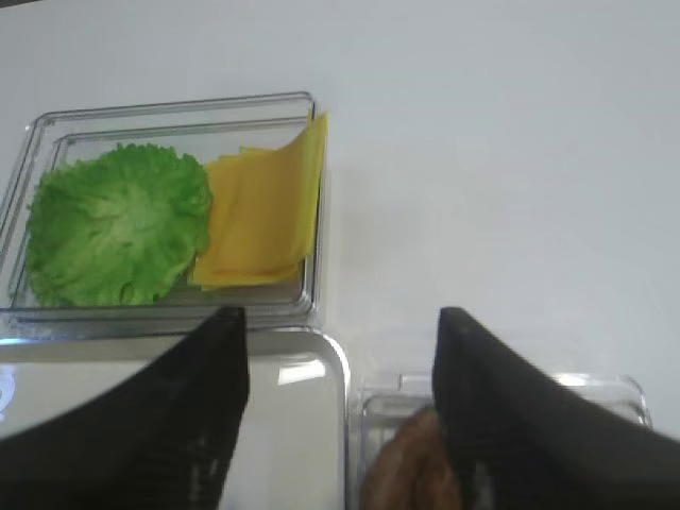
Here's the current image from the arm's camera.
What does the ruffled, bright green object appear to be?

It appears to be a piece of lettuce.

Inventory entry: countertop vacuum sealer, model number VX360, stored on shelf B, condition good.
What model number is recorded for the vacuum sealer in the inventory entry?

The recorded model number is VX360.

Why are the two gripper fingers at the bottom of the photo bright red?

They are black, not red.

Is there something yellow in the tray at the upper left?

Yes, there is something yellow in that tray.

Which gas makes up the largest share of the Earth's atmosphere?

Nitrogen.

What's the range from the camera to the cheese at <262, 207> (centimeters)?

32.0 cm

